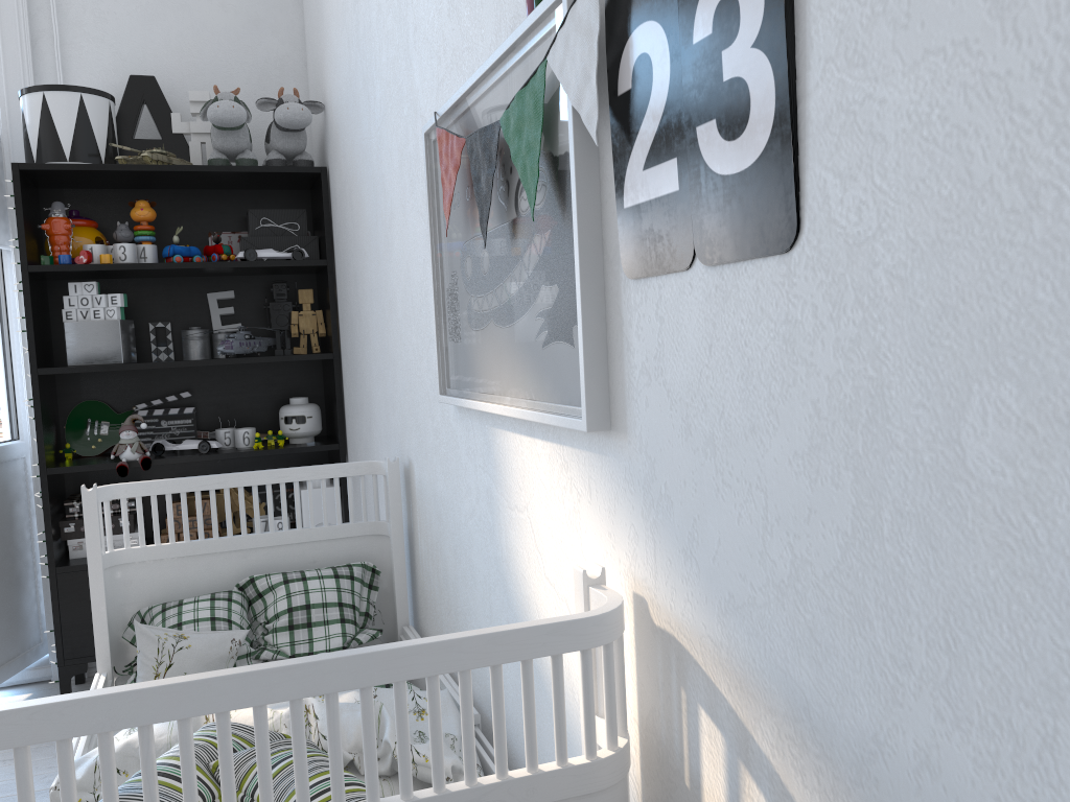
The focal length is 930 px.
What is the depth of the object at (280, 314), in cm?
318.2
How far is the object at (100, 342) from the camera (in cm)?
291.6
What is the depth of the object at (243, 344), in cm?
309.6
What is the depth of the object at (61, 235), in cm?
285.1
